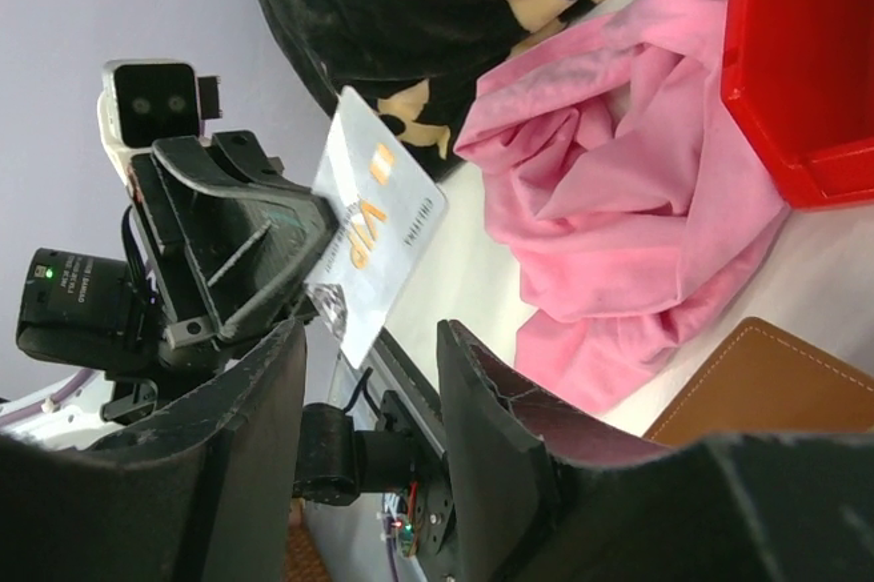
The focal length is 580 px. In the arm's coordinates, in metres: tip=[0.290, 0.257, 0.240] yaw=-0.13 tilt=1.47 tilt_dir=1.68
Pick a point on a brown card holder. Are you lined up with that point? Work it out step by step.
Brown card holder: pixel (772, 385)
Spot straight below the gripper: (847, 390)
Gap right in the image ≈ -0.021 m
Gap up in the image ≈ 0.005 m
Image right, in the arm's axes = (cos(yaw), sin(yaw)) = (cos(-0.13), sin(-0.13)) = (0.992, -0.130)
Image up, in the arm's axes = (-sin(yaw), cos(yaw)) = (0.130, 0.992)
Move = gap right × image right + gap up × image up = -0.021 × (0.992, -0.130) + 0.005 × (0.130, 0.992) = (-0.020, 0.008) m
New position = tip + move = (0.290, 0.257) + (-0.020, 0.008) = (0.270, 0.265) m
Length of the move = √((-0.020)² + 0.008²) = 0.022 m
Lined up (within 0.02 m)? 0.022 ≥ 0.02, so no
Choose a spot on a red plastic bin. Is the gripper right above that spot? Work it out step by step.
Red plastic bin: pixel (836, 35)
Spot straight below the gripper: (847, 390)
Gap right in the image ≈ 0.039 m
Gap up in the image ≈ 0.146 m
Image right, in the arm's axes = (cos(yaw), sin(yaw)) = (cos(-0.13), sin(-0.13)) = (0.992, -0.130)
Image up, in the arm's axes = (-sin(yaw), cos(yaw)) = (0.130, 0.992)
Move = gap right × image right + gap up × image up = 0.039 × (0.992, -0.130) + 0.146 × (0.130, 0.992) = (0.058, 0.140) m
New position = tip + move = (0.290, 0.257) + (0.058, 0.140) = (0.348, 0.397) m
Length of the move = √(0.058² + 0.140²) = 0.152 m
Lined up (within 0.02 m)? 0.152 ≥ 0.02, so no
